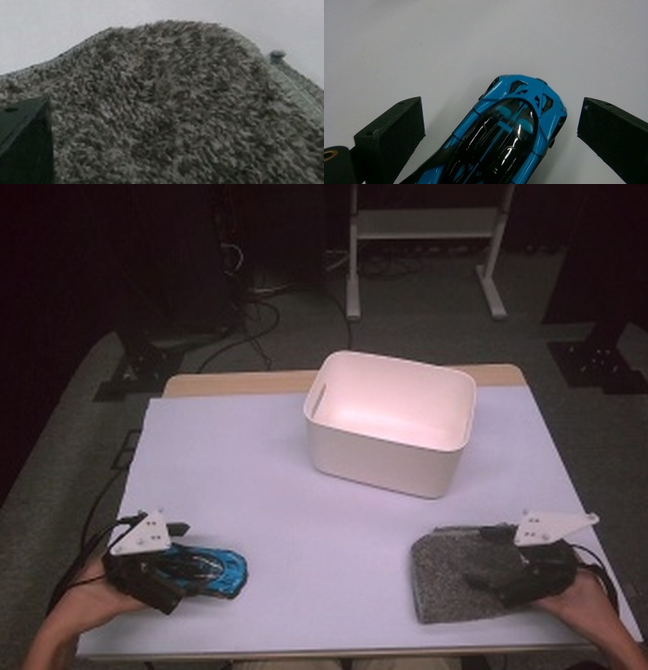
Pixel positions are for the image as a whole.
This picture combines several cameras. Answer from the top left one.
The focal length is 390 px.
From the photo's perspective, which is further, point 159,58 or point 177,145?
point 159,58

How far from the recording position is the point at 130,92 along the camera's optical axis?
0.153 meters

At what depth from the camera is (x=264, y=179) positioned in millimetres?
129

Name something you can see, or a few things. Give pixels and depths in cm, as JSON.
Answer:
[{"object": "cloth", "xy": [184, 177], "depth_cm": 13.0}]

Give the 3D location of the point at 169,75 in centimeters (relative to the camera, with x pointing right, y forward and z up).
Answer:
(0.3, 15.5, 0.6)

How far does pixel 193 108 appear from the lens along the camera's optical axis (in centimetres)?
14.7

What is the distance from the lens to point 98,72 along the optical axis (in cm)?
16.0

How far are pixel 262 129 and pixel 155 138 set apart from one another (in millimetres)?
38

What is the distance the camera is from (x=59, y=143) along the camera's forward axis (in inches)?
5.58

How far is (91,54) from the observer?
0.542 ft

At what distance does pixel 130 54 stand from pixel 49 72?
36 mm

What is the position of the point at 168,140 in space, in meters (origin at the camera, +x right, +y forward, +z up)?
(0.002, 0.140, -0.017)

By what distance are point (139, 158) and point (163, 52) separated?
4.9 centimetres

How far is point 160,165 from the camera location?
0.134 metres

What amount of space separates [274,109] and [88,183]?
0.234ft

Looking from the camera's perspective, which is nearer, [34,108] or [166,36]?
[34,108]

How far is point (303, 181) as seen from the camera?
12.6 centimetres

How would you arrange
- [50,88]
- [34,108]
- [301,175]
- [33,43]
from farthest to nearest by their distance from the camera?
[33,43], [50,88], [301,175], [34,108]
